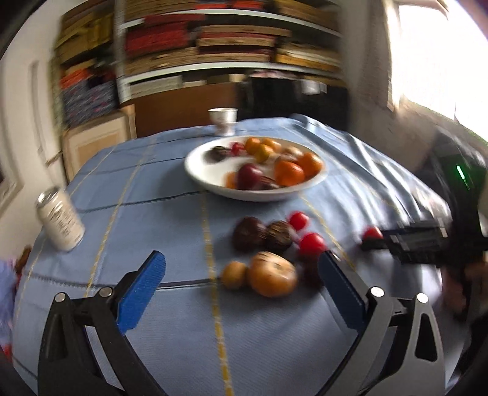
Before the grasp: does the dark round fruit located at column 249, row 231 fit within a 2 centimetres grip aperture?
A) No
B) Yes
A
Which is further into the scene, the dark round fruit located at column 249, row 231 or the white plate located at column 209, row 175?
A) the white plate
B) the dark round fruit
A
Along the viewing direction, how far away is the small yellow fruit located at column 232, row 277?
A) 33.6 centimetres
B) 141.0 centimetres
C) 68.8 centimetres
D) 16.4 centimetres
D
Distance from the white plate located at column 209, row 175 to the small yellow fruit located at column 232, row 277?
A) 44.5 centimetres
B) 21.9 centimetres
B
